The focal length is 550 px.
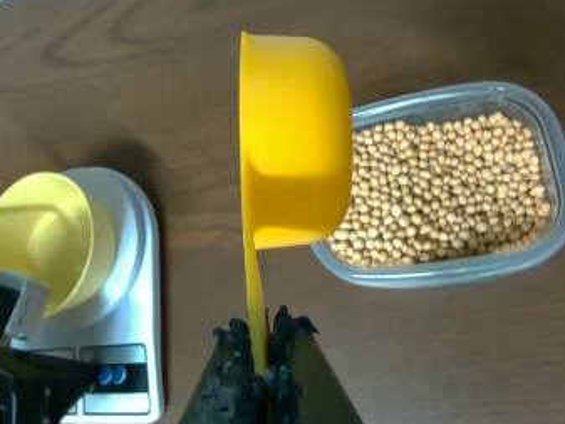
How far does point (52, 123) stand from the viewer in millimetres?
559

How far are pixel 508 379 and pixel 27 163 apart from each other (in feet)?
1.593

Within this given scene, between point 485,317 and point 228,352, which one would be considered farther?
point 485,317

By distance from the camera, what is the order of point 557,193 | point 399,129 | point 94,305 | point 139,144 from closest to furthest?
1. point 557,193
2. point 399,129
3. point 94,305
4. point 139,144

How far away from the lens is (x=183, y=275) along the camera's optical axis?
0.468 metres

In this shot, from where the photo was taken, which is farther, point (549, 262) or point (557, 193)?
point (549, 262)

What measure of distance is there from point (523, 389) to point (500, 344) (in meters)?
0.030

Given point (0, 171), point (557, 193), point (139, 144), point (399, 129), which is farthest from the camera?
point (0, 171)

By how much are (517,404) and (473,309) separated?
0.064 metres

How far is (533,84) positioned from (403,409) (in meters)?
0.251

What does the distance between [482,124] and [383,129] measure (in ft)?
0.209

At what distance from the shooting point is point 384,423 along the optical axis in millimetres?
392

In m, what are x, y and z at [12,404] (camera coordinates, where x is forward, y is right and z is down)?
(0.348, -0.174, 0.124)

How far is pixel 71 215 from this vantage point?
0.461m

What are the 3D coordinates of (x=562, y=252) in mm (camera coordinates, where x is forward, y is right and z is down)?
(375, 186, 26)

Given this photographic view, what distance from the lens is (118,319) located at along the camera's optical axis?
455mm

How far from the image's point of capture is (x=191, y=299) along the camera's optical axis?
0.461 metres

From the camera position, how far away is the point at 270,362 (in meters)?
0.086

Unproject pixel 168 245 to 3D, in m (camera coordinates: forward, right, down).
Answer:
(0.479, -0.101, 0.029)

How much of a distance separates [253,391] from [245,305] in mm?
370

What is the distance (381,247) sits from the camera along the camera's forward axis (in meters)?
0.350

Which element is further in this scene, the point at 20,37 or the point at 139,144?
the point at 20,37

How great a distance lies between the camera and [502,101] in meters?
0.345
